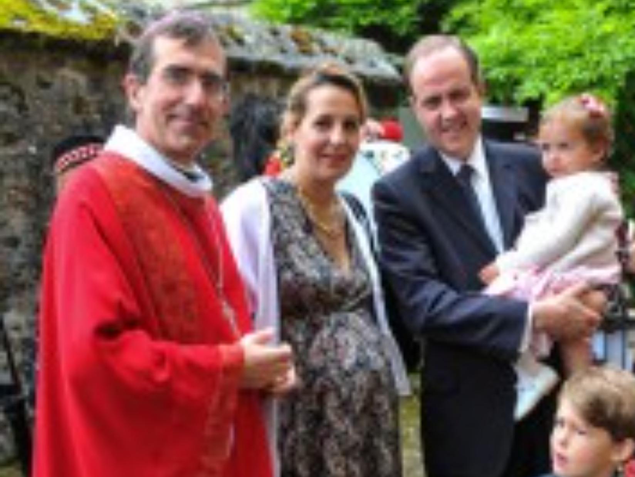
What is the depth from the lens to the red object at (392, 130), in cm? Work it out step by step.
Opposite edges: (380, 137), (403, 137)
Actual size across the view ≈ 14.4 cm
Size in the image = 403 - 380 = 23 px
Focal length ≈ 1190 px
Distance = focal length · actual size / size in the image = 1190 · 14.4 / 23 = 745.0 cm
